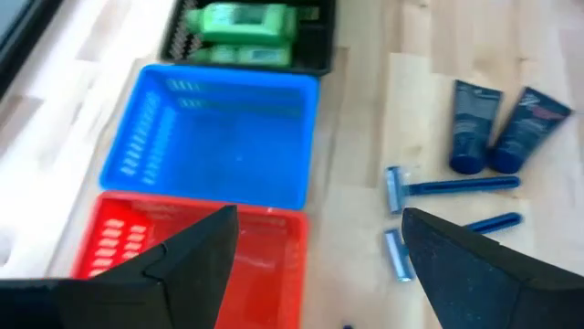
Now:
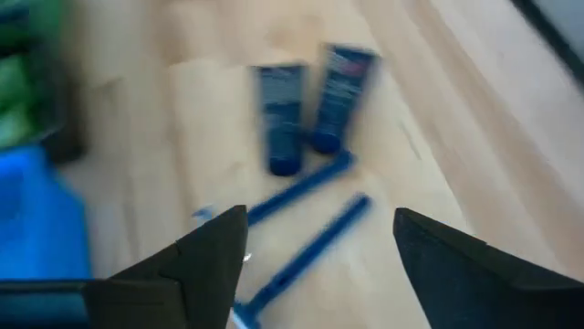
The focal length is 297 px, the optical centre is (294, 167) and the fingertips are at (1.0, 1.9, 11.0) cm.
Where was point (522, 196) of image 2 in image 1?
out of view
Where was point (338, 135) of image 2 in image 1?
[519, 159]
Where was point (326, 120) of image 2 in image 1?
[510, 143]
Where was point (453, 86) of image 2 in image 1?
out of view
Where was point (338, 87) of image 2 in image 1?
[528, 122]
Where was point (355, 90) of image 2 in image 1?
[542, 130]
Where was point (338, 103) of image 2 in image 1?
[526, 135]
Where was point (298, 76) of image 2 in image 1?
[497, 101]
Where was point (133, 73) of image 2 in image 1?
[359, 47]
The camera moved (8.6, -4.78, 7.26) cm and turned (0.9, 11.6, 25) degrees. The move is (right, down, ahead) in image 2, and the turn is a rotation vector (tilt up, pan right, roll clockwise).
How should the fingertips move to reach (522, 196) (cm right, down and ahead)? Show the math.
Same point in image 1: out of view, so can't triangulate
Estimated depth ≈ 21.0 cm
Right of the camera ≈ 16.4 cm
Down from the camera ≈ 2.0 cm
Offset = (right, down, depth) - fingertips = (16.4, 2.0, 21.0) - (1.0, 1.9, 11.0) = (15.4, 0.1, 10.0) cm
Would closing now pinch that exact spot? no
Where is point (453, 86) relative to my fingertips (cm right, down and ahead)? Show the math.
Same point in image 1: out of view, so can't triangulate
Estimated depth ≈ 24.4 cm
Right of the camera ≈ 13.3 cm
Down from the camera ≈ -6.7 cm
Offset = (right, down, depth) - fingertips = (13.3, -6.7, 24.4) - (1.0, 1.9, 11.0) = (12.3, -8.6, 13.4) cm
Would closing now pinch that exact spot? no
